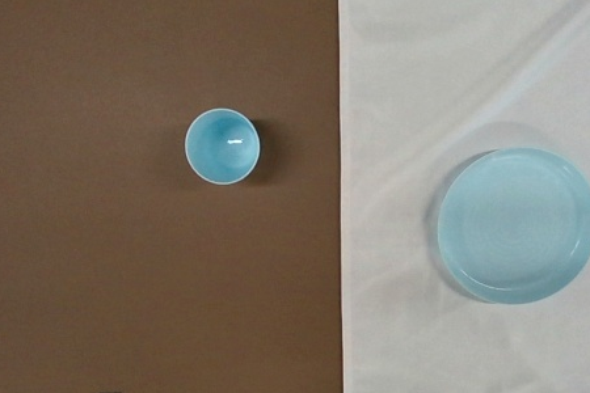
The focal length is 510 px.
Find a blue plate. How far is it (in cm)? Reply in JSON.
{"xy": [518, 225], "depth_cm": 59.3}
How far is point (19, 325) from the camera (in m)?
0.640
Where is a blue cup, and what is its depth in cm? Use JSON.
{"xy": [223, 146], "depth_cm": 58.9}
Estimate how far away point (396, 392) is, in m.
0.637
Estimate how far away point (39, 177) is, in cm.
61.0
